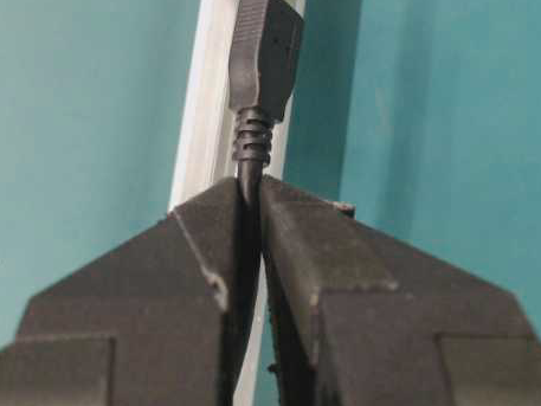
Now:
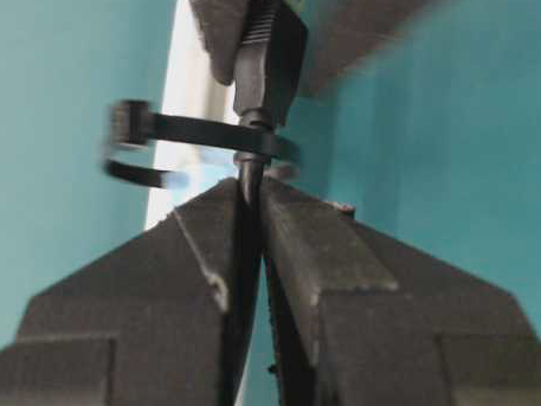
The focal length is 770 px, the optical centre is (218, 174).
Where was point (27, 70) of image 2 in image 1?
out of view
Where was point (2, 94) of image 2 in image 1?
out of view
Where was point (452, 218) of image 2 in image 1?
[471, 13]
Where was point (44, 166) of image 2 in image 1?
out of view
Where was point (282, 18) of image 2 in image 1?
moved
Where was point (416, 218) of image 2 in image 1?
[438, 12]
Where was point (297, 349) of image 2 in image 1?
on the gripper
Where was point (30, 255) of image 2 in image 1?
[91, 33]
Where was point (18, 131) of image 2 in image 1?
out of view
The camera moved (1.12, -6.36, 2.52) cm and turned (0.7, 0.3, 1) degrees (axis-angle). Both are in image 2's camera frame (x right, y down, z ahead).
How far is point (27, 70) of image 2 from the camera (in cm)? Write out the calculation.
Match in image 1: out of view, so can't triangulate
Depth ≈ 22.9 cm
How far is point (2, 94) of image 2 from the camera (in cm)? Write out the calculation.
Match in image 1: out of view, so can't triangulate
Depth ≈ 22.7 cm
